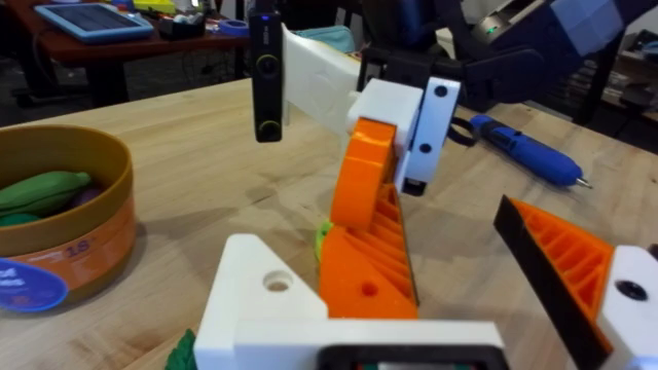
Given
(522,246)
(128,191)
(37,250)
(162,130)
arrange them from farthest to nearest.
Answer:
(162,130)
(128,191)
(37,250)
(522,246)

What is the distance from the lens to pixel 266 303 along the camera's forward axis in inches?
4.00

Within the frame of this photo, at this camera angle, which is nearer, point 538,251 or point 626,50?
point 538,251

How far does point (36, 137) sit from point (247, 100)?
1.238 feet

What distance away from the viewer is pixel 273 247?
1.256 feet

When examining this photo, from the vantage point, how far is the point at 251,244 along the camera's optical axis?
0.407ft

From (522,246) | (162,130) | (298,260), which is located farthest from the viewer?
(162,130)

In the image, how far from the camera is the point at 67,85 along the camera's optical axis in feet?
6.20

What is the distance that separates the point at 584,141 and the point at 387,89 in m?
0.72

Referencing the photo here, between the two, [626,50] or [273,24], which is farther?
[626,50]

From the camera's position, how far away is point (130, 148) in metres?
0.49

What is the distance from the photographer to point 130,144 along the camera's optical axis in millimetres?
495

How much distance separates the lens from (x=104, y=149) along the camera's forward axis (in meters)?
0.33

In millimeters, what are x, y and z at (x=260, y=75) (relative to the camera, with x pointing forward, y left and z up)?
(333, 58, 101)

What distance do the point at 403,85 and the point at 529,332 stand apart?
272 mm

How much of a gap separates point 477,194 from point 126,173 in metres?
0.43

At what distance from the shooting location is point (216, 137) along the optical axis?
543mm

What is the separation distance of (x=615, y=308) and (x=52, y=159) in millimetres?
395

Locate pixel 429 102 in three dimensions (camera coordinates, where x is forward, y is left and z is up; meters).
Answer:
(0.229, -0.063, 0.053)

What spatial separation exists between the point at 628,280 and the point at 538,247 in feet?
0.10

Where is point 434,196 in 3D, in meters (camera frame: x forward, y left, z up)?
(0.505, -0.146, -0.011)

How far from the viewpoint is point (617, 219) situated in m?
0.53

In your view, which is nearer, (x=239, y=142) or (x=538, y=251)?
(x=538, y=251)
